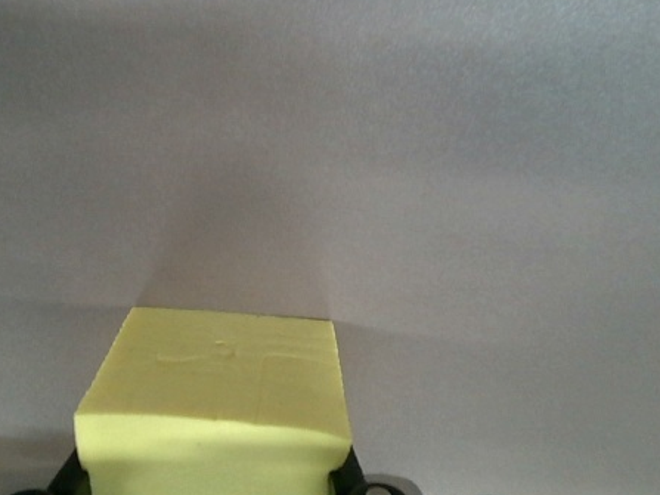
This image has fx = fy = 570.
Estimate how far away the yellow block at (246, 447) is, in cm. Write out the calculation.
True size ≈ 6.0 cm
Edges: (78, 447), (349, 447)
Size in pixels = 349 - 78 = 271 px
Distance = focal length × true size / size in pixels = 570 × 6.0 / 271 = 12.6 cm
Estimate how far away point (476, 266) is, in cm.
16.7
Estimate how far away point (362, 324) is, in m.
0.175
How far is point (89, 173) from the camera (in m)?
0.160
